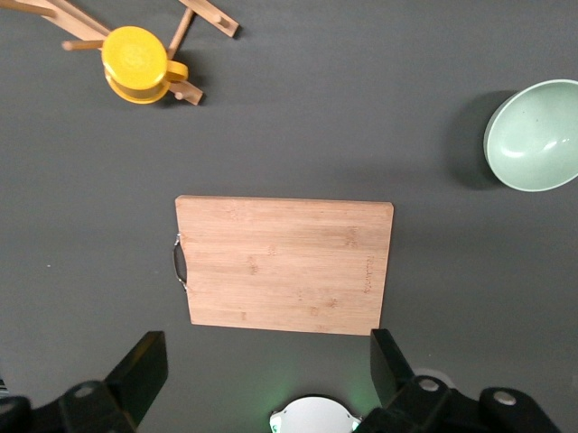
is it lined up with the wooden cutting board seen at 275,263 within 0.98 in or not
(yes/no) no
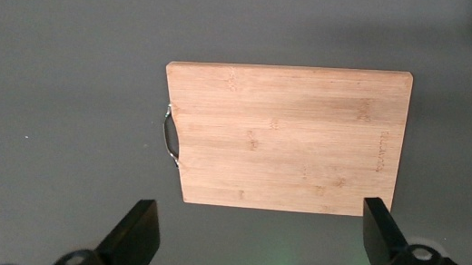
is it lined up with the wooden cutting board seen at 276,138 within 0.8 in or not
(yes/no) no
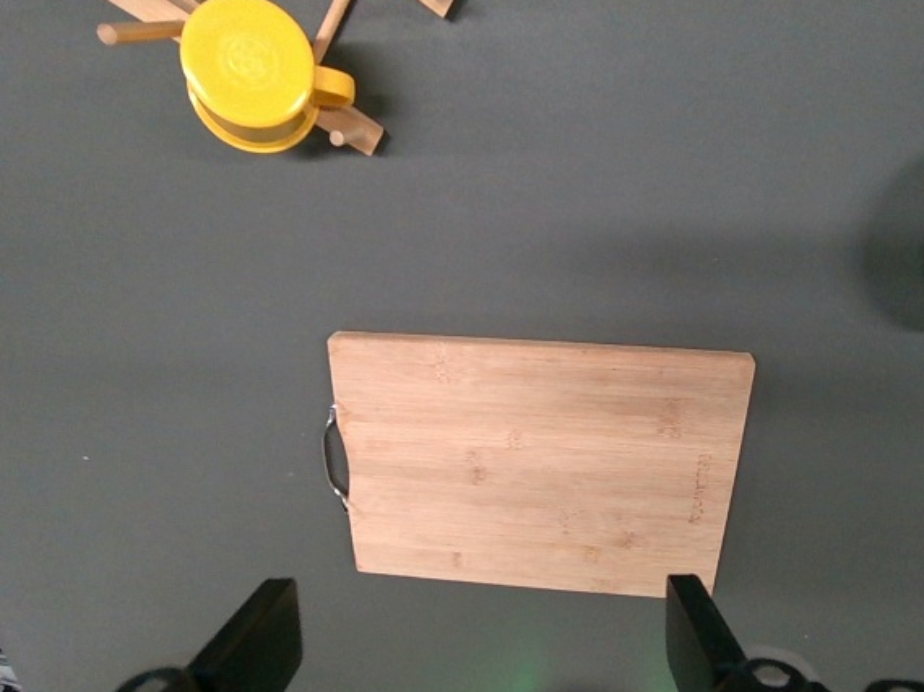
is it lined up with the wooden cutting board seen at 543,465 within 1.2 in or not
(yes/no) no
